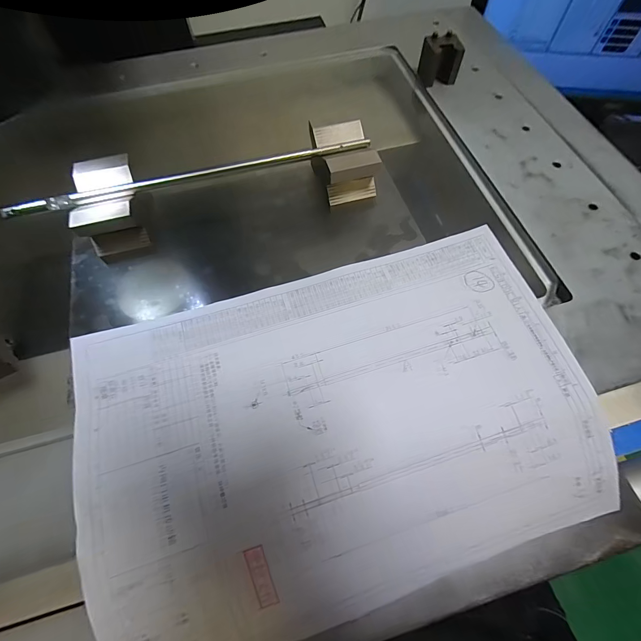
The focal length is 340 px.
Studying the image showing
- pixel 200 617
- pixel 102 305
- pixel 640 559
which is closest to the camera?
pixel 200 617

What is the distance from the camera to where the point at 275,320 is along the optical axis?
0.226m

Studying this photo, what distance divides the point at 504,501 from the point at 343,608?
0.354ft

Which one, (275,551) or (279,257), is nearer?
(275,551)

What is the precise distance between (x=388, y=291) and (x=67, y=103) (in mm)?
352

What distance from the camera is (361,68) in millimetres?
346

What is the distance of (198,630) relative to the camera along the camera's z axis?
0.173 m

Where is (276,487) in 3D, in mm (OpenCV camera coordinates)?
(-24, 91, 182)

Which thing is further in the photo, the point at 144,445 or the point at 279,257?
the point at 279,257

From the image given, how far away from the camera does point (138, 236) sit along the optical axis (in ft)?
0.783

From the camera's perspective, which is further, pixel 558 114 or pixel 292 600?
pixel 558 114

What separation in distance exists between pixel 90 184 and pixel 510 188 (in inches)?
12.45

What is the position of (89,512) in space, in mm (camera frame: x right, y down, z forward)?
(-122, 101, 177)

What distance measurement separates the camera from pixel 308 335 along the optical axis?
0.721 feet

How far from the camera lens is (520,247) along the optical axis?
25.3 cm

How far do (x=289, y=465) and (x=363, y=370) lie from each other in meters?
0.070

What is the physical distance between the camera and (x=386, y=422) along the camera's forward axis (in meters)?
0.195

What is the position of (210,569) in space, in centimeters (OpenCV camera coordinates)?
(-5.7, 12.9, 17.5)

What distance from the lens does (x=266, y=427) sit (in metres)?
0.194

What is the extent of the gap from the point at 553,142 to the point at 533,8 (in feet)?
0.929

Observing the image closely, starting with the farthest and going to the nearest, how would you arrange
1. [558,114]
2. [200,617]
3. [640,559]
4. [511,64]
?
[640,559], [511,64], [558,114], [200,617]

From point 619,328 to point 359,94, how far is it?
0.983ft

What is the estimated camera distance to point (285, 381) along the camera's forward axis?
0.206m
